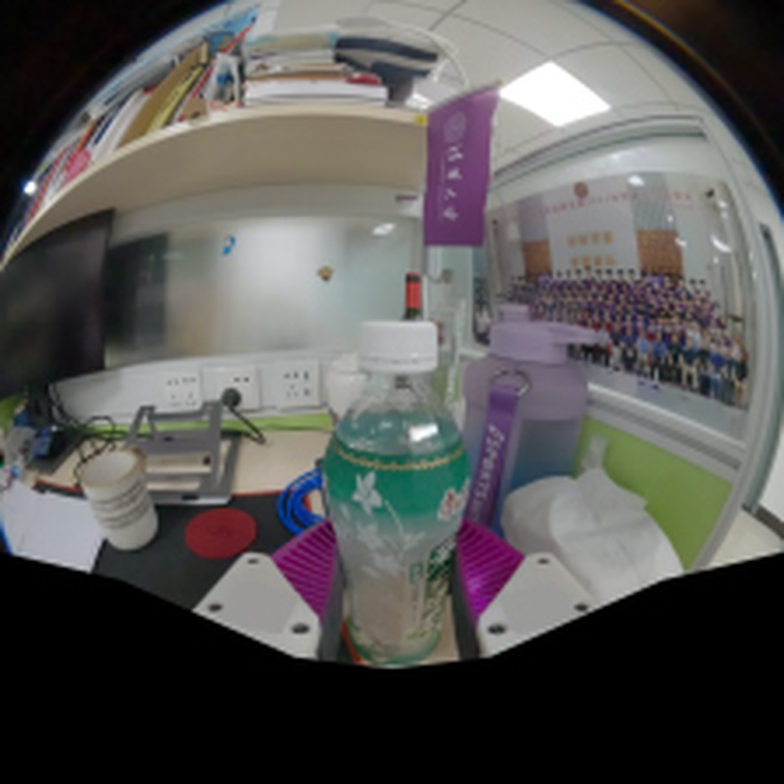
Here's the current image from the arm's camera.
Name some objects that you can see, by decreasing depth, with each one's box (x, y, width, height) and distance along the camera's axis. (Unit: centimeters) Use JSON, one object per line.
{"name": "gray laptop stand", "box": [126, 402, 116, 102], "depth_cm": 33.6}
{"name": "blue cable coil", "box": [276, 469, 46, 67], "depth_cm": 31.7}
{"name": "red round coaster", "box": [186, 508, 70, 52], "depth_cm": 25.8}
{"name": "purple pennant flag", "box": [424, 88, 73, 157], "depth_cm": 25.2}
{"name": "purple water bottle", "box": [462, 315, 133, 217], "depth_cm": 20.0}
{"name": "white plastic bag", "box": [500, 469, 182, 133], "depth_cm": 13.8}

